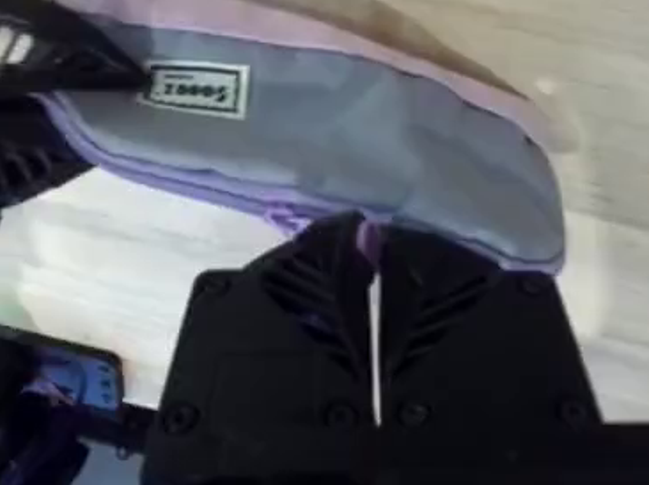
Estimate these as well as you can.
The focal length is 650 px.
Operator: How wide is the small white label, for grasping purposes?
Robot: roughly 2.0 cm
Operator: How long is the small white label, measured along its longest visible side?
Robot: roughly 3.7 cm
